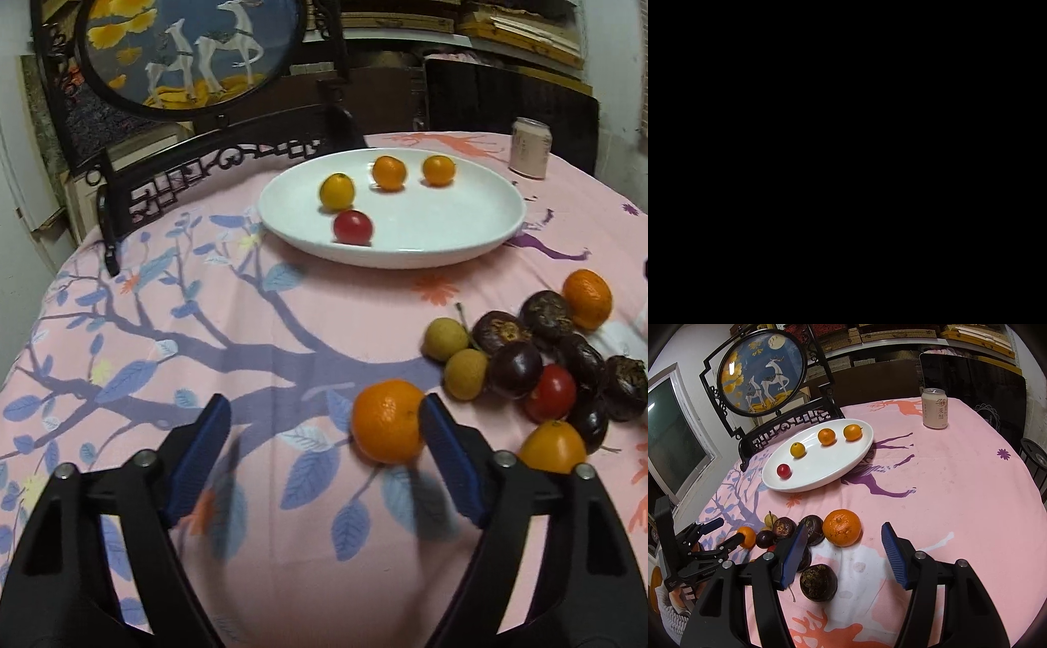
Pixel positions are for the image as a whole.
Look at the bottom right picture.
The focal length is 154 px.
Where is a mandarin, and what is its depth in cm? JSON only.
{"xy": [842, 527], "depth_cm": 16.3}
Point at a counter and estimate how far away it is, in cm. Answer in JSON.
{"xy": [959, 483], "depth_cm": 18.1}
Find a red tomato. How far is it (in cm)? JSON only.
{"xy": [784, 470], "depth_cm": 29.1}
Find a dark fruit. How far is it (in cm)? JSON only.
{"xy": [818, 581], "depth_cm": 13.3}
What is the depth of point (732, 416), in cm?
103.0
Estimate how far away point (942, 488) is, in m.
0.188
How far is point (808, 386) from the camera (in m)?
1.002
